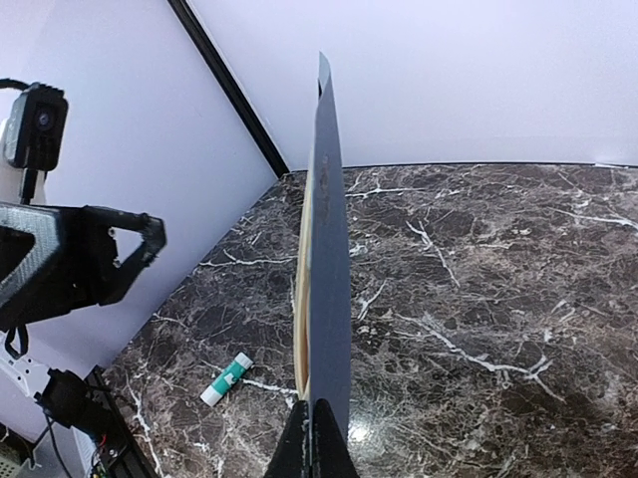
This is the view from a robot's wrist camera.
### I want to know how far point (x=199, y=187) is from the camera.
~824 millimeters

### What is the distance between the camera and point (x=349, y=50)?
~585 millimeters

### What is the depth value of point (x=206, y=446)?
~378 millimeters

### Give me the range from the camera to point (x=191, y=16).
~715 millimeters

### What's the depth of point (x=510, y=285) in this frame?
~358 millimeters

